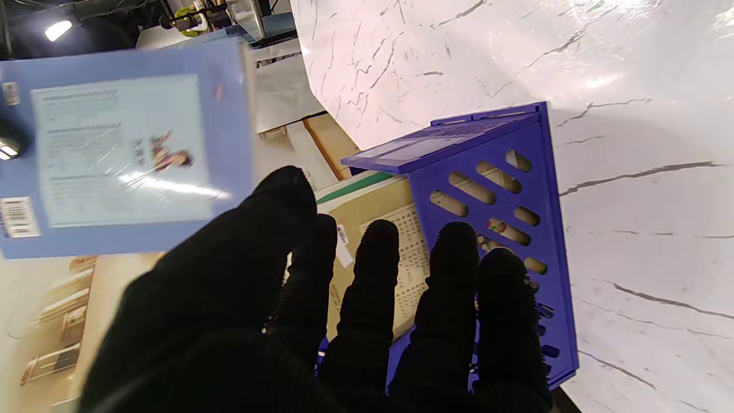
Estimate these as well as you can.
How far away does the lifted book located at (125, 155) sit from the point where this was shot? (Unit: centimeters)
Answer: 23.0 centimeters.
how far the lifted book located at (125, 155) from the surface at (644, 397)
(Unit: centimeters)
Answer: 44.8 centimeters.
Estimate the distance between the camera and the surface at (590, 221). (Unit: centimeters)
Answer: 23.6 centimeters.
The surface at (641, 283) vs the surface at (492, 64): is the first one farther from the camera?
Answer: Nope.
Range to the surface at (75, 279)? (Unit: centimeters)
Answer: 81.2 centimeters.
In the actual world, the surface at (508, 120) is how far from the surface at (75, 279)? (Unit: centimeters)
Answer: 105.2 centimeters.
